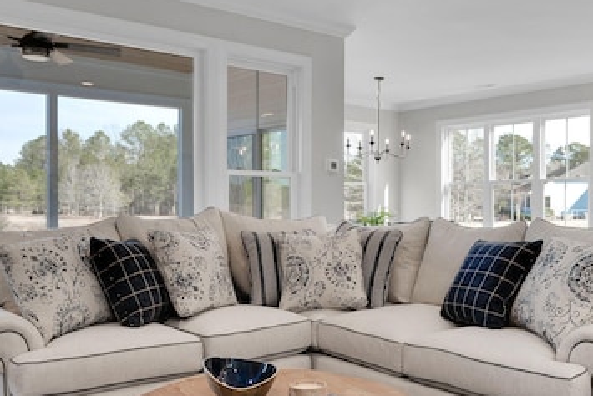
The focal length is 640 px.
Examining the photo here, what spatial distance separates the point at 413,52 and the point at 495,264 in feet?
12.3

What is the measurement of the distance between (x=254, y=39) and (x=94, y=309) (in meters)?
2.60

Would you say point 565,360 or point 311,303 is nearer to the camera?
point 565,360

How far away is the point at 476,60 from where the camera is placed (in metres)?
6.55

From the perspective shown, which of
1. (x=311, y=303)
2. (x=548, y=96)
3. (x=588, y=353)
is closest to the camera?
(x=588, y=353)

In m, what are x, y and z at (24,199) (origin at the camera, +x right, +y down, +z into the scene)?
(-1.65, 0.01, 4.00)

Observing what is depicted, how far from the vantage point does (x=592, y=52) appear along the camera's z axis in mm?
6116

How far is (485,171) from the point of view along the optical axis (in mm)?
8497

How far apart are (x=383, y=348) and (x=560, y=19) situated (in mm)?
3473

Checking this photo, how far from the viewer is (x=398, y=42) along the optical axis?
231 inches

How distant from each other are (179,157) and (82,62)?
91cm

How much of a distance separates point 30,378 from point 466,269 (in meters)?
1.96

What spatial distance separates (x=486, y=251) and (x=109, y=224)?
200 cm

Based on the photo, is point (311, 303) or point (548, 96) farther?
point (548, 96)

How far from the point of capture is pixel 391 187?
31.4ft

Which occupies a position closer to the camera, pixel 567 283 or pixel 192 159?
pixel 567 283

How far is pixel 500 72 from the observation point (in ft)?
23.3

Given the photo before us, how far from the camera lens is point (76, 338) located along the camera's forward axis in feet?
9.21

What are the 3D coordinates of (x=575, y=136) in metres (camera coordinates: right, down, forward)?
(3.38, -0.75, 7.48)

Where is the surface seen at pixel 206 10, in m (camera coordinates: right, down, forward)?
(-0.64, -1.35, 4.63)

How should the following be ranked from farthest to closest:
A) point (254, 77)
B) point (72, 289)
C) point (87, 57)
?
1. point (254, 77)
2. point (87, 57)
3. point (72, 289)

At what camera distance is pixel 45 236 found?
3.25 metres

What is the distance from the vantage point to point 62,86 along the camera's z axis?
4172 millimetres
